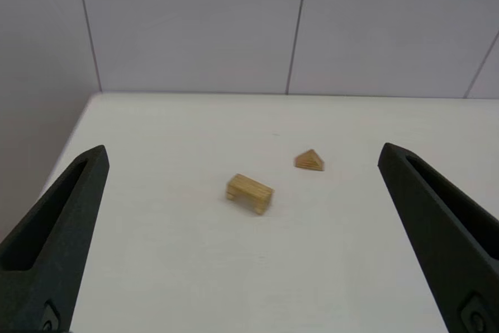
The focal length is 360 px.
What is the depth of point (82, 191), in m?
0.096
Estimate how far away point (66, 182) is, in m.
0.099
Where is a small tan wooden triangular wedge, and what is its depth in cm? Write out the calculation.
Location: (310, 160)
Edges: (295, 157), (322, 160)
Apparent size = sqrt((322 - 295)^2 + (160 - 157)^2) = 27 px
True size ≈ 4.4 cm
Distance = focal length * true size / apparent size = 360 * 4.4 / 27 = 58.7 cm
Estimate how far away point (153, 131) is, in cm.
64.9
